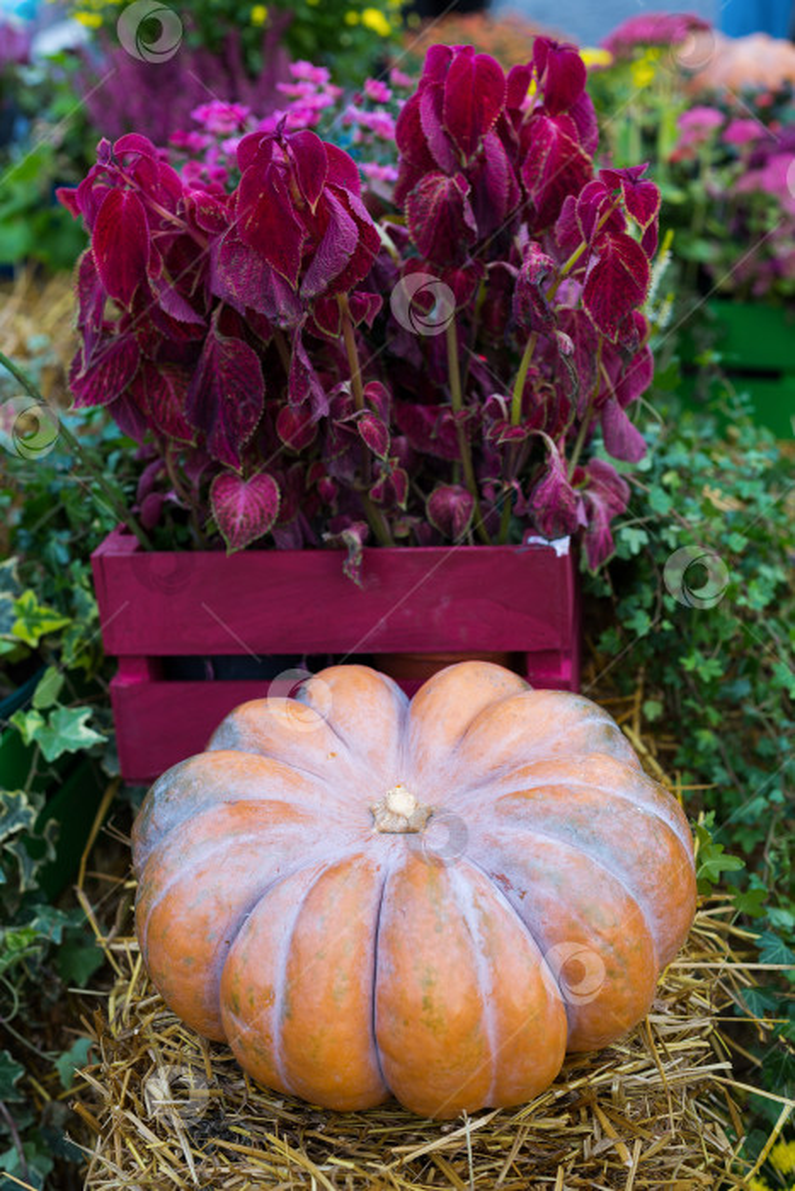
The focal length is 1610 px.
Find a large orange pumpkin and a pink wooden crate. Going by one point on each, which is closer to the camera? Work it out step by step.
Large orange pumpkin: at (411, 887), depth ≈ 110.4 cm
Pink wooden crate: at (314, 621), depth ≈ 137.1 cm
Comparison: 110.4 < 137.1
Answer: large orange pumpkin
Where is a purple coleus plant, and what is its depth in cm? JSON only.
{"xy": [377, 319], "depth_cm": 139.7}
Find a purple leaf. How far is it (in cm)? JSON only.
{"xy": [227, 397], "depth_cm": 126.7}
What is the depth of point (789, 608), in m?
1.595
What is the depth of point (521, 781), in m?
1.182
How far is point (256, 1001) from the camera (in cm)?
110.5
